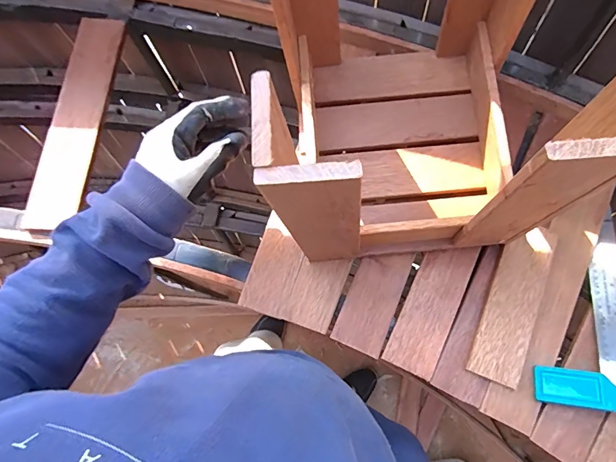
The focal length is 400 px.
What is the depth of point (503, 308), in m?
0.492
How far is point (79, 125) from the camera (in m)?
0.551
